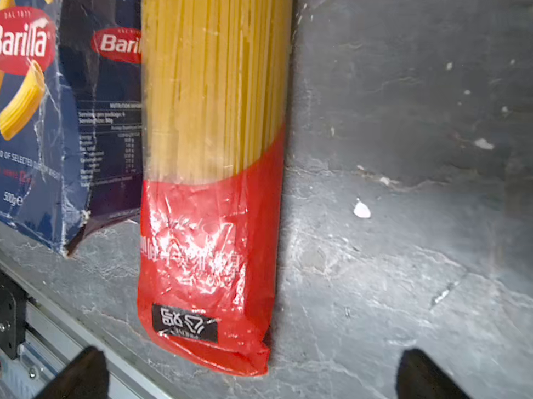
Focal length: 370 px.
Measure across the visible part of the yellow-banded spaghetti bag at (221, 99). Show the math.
True span ≈ 7.1 cm
Edge pixels: (145, 99), (286, 100)
Apparent span = √((286 − 145)² + (100 − 99)²) = 141 px
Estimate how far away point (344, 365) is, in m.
0.183
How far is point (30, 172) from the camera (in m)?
0.213
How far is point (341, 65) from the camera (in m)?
0.171
